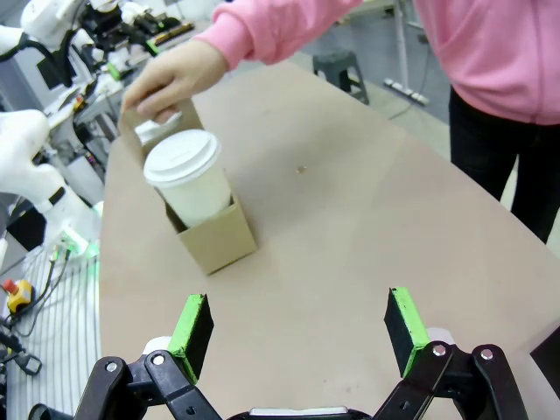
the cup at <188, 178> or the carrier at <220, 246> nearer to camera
The cup, it seems.

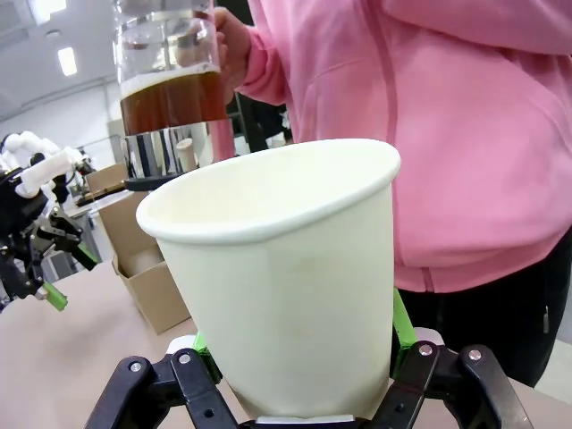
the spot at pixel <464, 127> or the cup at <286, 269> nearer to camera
The cup at <286, 269>, it seems.

